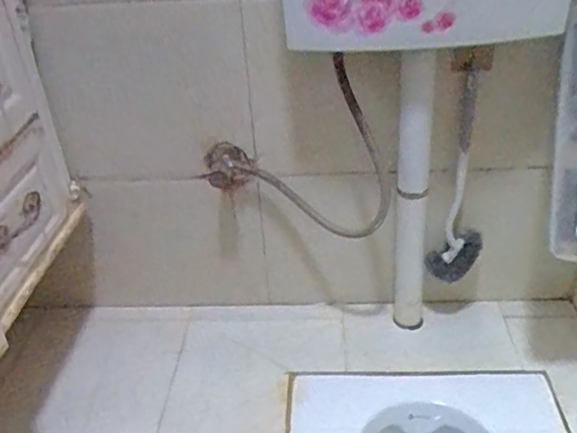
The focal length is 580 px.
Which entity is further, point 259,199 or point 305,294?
point 305,294

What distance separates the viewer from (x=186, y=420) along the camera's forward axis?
946 millimetres

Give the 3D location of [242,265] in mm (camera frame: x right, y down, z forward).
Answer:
(-91, 96, 1146)

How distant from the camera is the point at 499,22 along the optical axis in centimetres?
73.6

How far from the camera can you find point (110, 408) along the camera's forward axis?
0.992 meters

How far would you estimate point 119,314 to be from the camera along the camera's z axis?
1.170m

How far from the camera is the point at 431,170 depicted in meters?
0.949

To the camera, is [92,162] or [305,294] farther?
[305,294]

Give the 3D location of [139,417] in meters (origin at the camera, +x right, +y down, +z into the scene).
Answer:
(-0.250, 0.335, 0.969)

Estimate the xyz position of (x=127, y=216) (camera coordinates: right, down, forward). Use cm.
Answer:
(-29.6, -0.1, 106.6)

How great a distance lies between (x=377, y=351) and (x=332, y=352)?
0.264ft

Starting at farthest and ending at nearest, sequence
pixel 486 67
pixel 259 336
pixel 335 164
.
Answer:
pixel 259 336
pixel 335 164
pixel 486 67

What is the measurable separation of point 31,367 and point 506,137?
95.6 centimetres

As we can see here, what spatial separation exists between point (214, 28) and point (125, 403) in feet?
2.094

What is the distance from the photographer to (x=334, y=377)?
0.999 m

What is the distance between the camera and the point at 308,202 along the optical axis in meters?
1.007

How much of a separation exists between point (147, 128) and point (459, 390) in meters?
0.756

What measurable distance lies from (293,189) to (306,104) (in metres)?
0.165

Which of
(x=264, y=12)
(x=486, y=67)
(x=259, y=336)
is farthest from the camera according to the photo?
(x=259, y=336)

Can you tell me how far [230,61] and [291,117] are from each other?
0.132 meters

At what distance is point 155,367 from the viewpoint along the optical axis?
104.8 centimetres

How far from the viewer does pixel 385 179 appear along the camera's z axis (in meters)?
0.939

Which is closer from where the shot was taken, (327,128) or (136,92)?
(327,128)
